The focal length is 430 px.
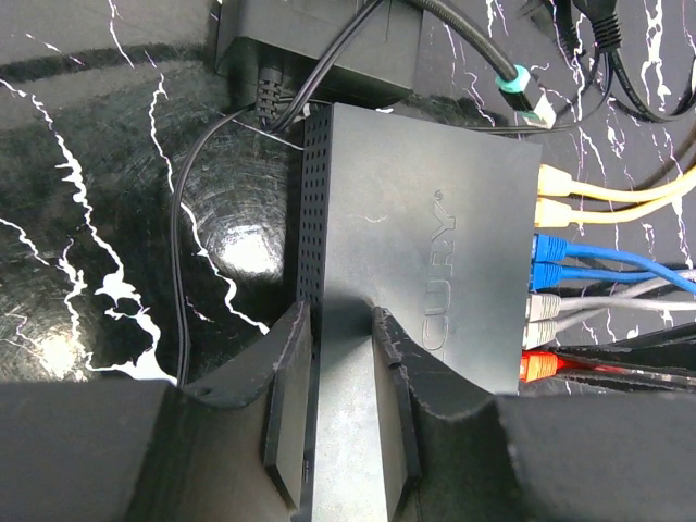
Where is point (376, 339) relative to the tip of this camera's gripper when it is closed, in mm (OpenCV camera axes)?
(10, 4, -19)

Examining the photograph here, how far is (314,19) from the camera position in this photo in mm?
117

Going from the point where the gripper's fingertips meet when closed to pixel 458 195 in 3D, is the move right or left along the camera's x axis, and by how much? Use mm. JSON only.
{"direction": "right", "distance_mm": 43}

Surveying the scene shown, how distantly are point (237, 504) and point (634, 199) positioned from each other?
10.81 inches

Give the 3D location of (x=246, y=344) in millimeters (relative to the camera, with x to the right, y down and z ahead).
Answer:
(-38, 29, 158)

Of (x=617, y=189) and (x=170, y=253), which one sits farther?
(x=617, y=189)

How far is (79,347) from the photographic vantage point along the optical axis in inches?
5.23

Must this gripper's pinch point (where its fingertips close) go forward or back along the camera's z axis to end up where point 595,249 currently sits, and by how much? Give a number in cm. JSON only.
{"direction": "forward", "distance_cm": 8.3}

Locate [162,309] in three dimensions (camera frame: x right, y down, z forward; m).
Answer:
(-0.063, 0.015, 0.143)

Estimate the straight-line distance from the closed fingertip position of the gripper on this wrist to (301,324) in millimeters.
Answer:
28

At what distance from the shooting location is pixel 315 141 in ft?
0.477

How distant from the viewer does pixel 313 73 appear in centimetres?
11.8

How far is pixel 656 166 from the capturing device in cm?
26.5

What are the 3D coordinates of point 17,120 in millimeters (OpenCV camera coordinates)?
(-94, -41, 119)

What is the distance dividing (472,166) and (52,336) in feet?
0.507

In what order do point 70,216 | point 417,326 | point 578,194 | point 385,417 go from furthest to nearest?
point 578,194
point 417,326
point 70,216
point 385,417

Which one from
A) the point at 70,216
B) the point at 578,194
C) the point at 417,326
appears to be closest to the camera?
the point at 70,216

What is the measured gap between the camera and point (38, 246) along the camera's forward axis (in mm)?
125

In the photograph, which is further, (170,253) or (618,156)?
(618,156)

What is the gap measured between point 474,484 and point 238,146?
0.132 meters

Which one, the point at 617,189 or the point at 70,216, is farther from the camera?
the point at 617,189

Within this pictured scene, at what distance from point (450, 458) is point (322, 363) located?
0.096 meters

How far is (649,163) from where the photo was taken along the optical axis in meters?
0.262

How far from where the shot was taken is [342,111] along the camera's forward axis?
0.134m

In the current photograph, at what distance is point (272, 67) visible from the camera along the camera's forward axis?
0.125m

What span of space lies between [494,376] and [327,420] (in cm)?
8.0

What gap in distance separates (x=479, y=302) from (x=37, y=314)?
0.507ft
